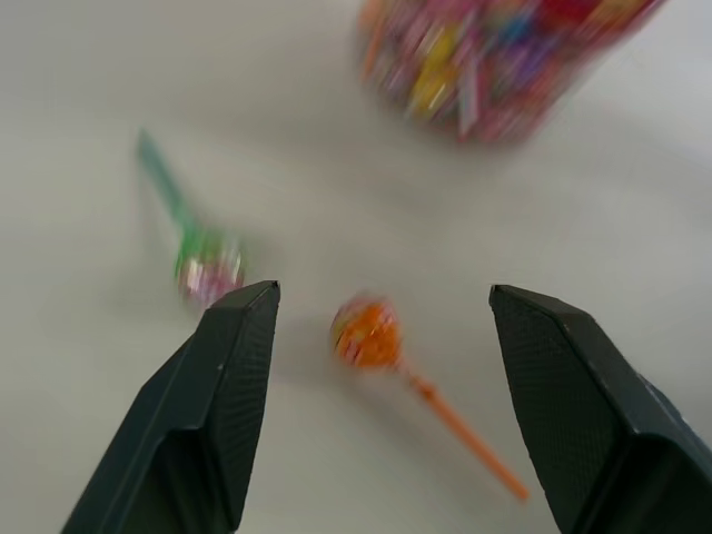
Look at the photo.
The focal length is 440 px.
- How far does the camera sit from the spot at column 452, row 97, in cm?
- 23.4 cm.
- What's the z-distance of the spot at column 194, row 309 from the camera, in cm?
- 15.5 cm.
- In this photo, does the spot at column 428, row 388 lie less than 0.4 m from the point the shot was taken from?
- Yes.
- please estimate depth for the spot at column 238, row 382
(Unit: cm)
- 7.0 cm.
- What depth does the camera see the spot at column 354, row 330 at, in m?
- 0.153 m.
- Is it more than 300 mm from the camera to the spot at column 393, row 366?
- No.
